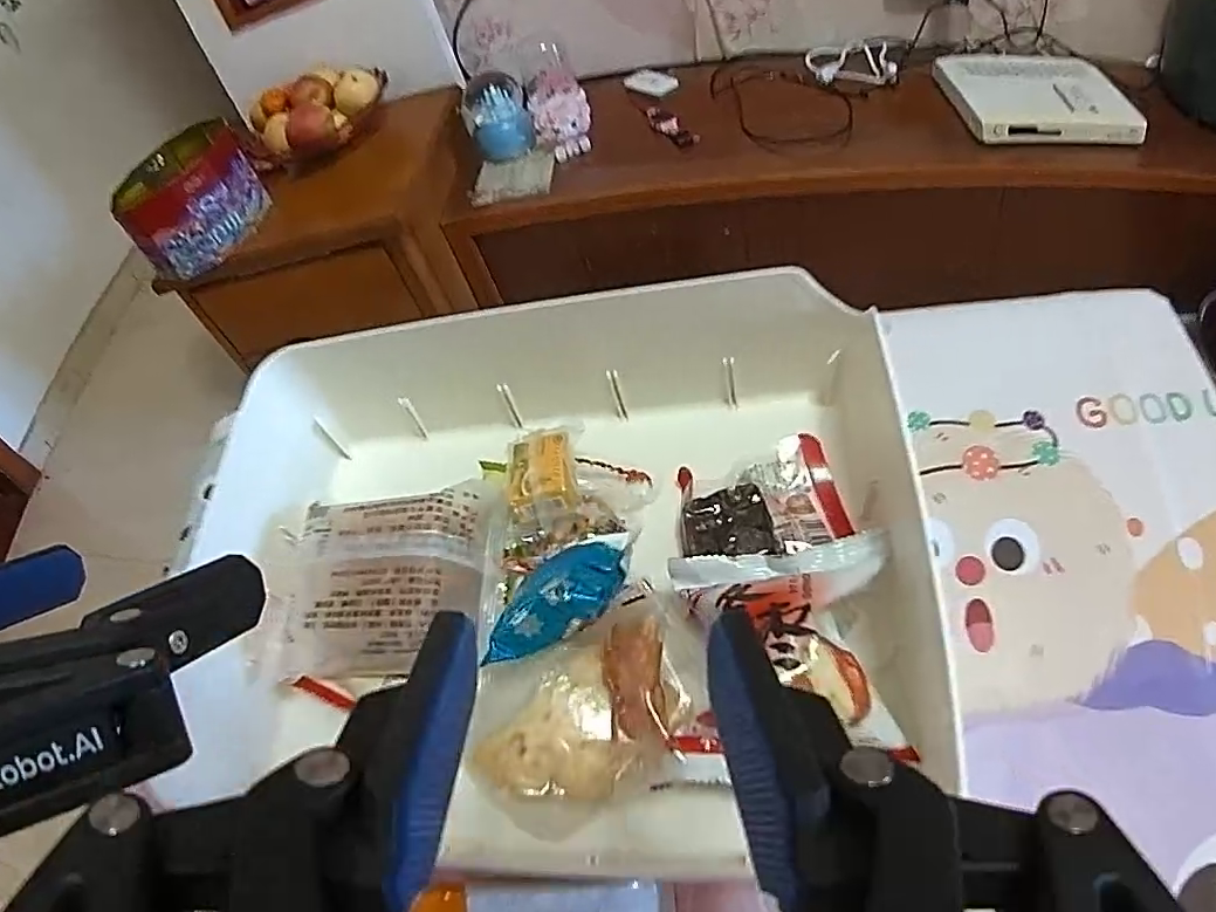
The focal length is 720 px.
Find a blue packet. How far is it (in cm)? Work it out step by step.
Position in the image: (558, 587)
Endpoints: (534, 565), (574, 632)
Size in the image = sqrt((574 - 534)**2 + (632 - 565)**2) = 78 px
Physical size ~ 3.0 cm
Distance = focal length * physical size / size in the image = 720 * 3.0 / 78 = 27.7 cm
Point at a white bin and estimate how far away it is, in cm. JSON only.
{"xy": [911, 529], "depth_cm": 23.8}
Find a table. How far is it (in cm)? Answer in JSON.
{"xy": [1115, 576], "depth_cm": 26.8}
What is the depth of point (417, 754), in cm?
8.5
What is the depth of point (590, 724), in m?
0.267
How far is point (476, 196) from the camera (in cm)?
108.8
